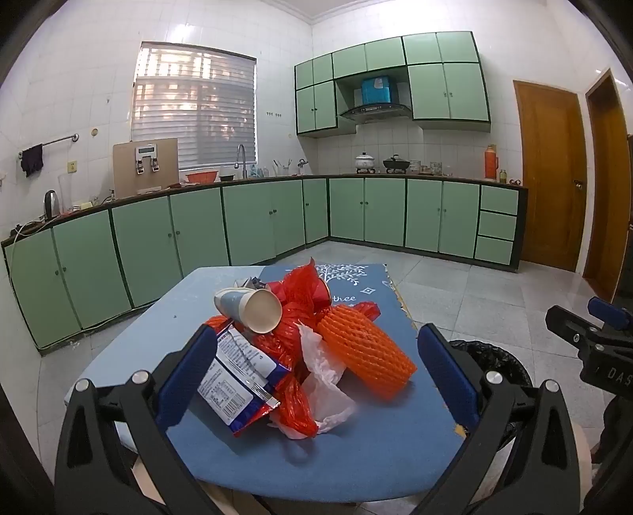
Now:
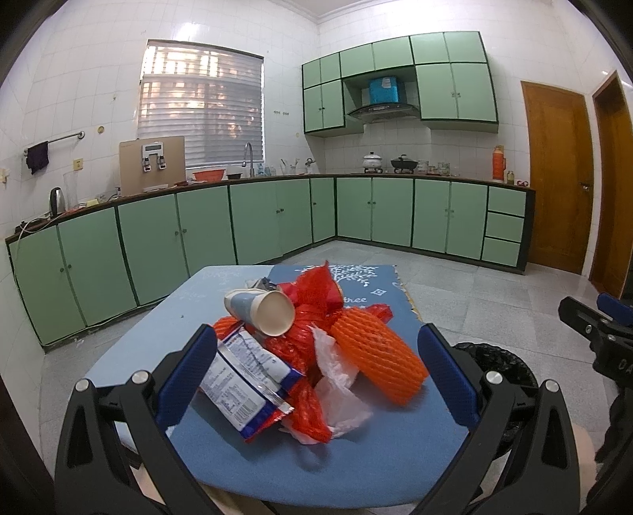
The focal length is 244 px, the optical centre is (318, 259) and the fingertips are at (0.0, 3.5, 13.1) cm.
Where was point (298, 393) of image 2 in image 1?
[285, 388]
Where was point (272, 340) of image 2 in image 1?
[260, 336]
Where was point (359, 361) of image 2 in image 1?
[346, 357]
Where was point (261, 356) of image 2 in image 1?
[248, 352]
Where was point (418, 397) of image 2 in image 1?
[405, 392]
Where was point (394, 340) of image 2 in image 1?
[380, 336]
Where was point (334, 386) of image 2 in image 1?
[321, 381]
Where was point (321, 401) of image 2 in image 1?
[308, 397]
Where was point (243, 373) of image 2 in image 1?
[231, 368]
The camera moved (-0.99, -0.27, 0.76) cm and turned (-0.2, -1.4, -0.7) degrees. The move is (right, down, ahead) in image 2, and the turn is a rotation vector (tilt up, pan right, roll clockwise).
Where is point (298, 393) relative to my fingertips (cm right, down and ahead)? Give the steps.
Same point in image 1: (285, 388)
Lens distortion: too large to triangulate
Estimated depth ≈ 20.6 cm
Right of the camera ≈ -1.9 cm
Down from the camera ≈ 12.7 cm
From the fingertips = (right, down, depth) - fingertips = (-1.9, 12.7, 20.6) - (0.0, 3.5, 13.1) = (-1.9, 9.2, 7.5) cm
Between the fingers? no
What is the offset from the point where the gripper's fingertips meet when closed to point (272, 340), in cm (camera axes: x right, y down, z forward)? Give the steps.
Same point in image 1: (260, 336)
Lens distortion: small
Corrected for the turn = (260, 336) rotated by (0.2, 1.4, 0.7) degrees = (265, 334)
Disparity in x = 265 - 272 = -7 px, too small to triangulate
Estimated depth ≈ 26.1 cm
Right of the camera ≈ -5.2 cm
Down from the camera ≈ 9.1 cm
From the fingertips = (right, down, depth) - fingertips = (-5.2, 9.1, 26.1) - (0.0, 3.5, 13.1) = (-5.2, 5.6, 13.0) cm
Between the fingers? no
